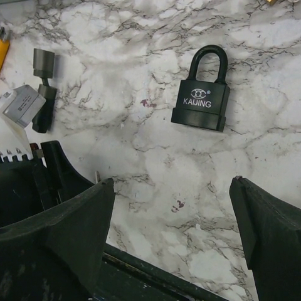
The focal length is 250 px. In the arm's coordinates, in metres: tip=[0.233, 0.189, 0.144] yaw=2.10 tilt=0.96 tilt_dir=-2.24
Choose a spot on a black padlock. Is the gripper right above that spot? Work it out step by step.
Black padlock: pixel (201, 103)
Where the gripper would land: (236, 169)
Offset right in the image ≈ -0.027 m
Offset up in the image ≈ 0.068 m
Image right, in the arm's axes = (cos(yaw), sin(yaw)) = (cos(2.10), sin(2.10)) = (-0.505, 0.863)
Image up, in the arm's axes = (-sin(yaw), cos(yaw)) = (-0.863, -0.505)
Move = offset right × image right + offset up × image up = -0.027 × (-0.505, 0.863) + 0.068 × (-0.863, -0.505) = (-0.045, -0.058) m
Goal = tip + move = (0.233, 0.189) + (-0.045, -0.058) = (0.188, 0.131) m
Distance to move = √((-0.045)² + (-0.058)²) = 0.073 m
Lined up (within 0.02 m)? 0.073 ≥ 0.02, so no
